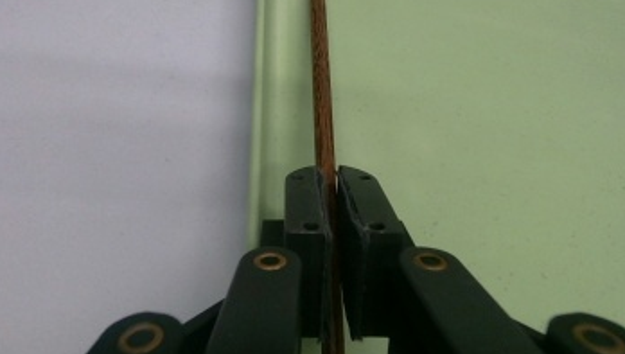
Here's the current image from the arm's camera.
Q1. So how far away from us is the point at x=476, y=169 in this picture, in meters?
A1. roughly 0.145 m

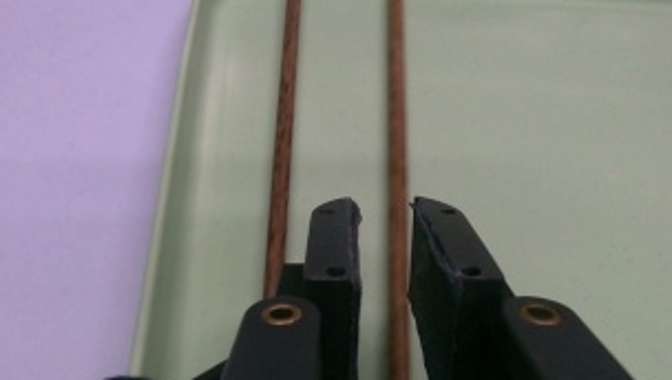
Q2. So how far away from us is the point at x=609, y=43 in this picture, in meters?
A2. roughly 0.233 m

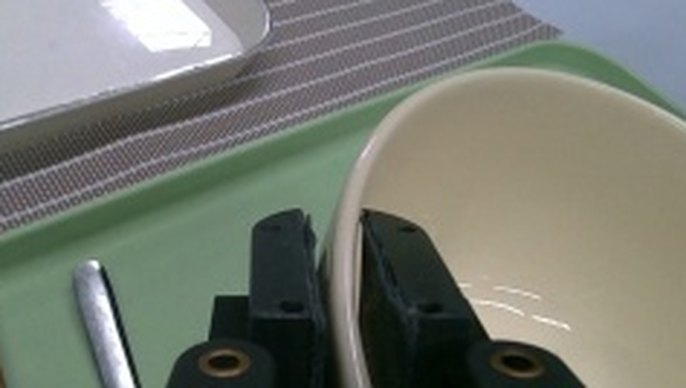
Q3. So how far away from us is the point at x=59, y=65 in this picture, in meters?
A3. roughly 0.222 m

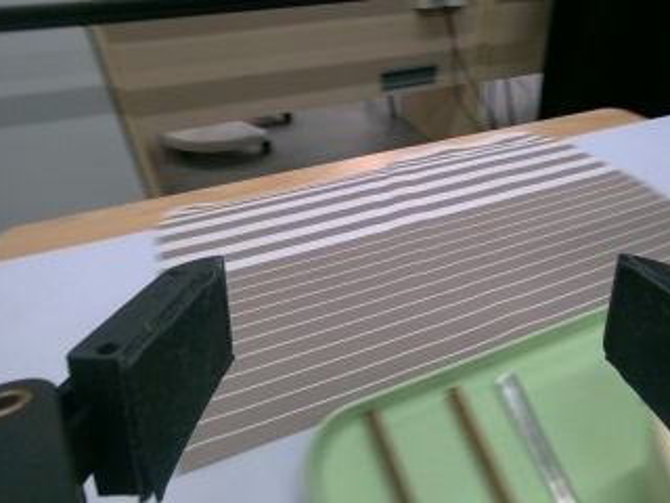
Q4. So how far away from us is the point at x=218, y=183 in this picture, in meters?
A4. roughly 1.728 m

